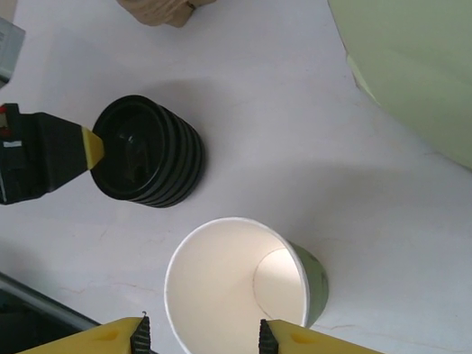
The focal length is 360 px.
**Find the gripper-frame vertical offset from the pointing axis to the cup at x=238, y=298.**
11.6 centimetres down

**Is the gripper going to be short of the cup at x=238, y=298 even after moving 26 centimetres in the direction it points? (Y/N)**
N

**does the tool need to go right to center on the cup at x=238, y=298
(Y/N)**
Y

